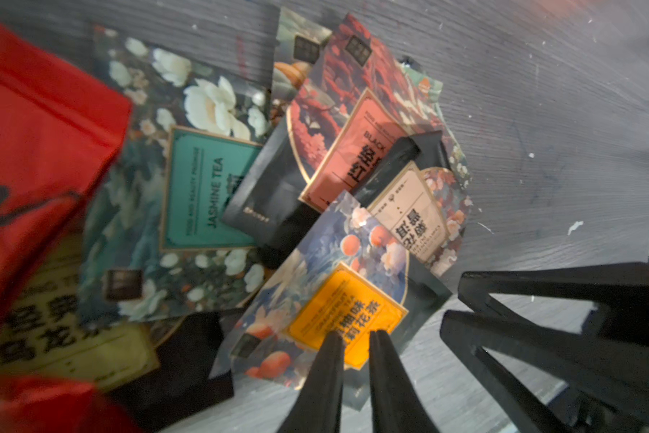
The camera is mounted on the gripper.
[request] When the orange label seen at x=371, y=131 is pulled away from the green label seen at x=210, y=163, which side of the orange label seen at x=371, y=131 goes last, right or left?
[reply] Left
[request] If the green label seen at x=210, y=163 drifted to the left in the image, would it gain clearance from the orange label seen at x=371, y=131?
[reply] Yes
